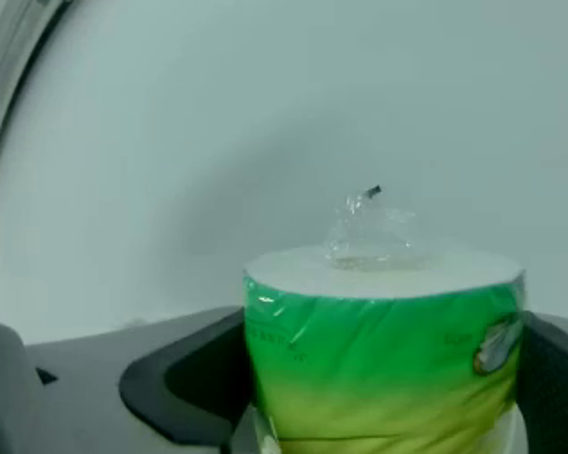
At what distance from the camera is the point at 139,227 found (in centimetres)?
36.4

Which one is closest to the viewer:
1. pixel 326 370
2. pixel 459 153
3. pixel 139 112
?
pixel 326 370

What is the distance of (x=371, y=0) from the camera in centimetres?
19.2

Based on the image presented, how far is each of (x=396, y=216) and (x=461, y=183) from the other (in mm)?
53

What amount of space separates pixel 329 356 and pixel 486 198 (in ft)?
0.512

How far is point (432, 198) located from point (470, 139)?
5.3 centimetres

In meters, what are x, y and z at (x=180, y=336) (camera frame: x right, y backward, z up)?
(-0.033, -0.088, -0.034)

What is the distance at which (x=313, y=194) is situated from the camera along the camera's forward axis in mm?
224

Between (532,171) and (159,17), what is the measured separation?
0.571 metres

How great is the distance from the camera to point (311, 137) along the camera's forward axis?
224 millimetres

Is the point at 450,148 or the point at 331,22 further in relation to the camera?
the point at 331,22

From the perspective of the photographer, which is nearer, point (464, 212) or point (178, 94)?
point (464, 212)

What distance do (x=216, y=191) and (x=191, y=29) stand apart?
24.6 cm

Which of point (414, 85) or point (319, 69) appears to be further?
point (319, 69)

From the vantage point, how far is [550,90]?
0.114m

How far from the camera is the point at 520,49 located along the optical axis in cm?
12.3

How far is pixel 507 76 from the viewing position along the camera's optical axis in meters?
0.132

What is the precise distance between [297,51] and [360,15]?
71 mm

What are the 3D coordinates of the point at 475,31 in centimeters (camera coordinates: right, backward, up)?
(14.2, -14.2, 15.6)

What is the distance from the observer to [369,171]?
19.7 cm

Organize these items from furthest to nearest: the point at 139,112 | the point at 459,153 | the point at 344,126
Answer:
1. the point at 139,112
2. the point at 344,126
3. the point at 459,153

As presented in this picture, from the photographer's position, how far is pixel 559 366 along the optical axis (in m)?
0.051

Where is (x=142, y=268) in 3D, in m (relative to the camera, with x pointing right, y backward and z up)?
(-0.180, -0.361, -0.055)
